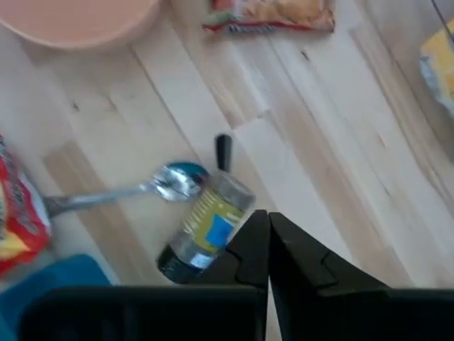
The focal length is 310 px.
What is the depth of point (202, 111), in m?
0.308
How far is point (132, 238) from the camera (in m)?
0.311
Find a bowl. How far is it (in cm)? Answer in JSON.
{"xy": [62, 24], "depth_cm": 24.5}
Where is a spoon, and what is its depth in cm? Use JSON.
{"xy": [178, 181], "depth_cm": 29.1}
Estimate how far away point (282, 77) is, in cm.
31.2
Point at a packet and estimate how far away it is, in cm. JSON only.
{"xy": [238, 15], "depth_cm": 27.4}
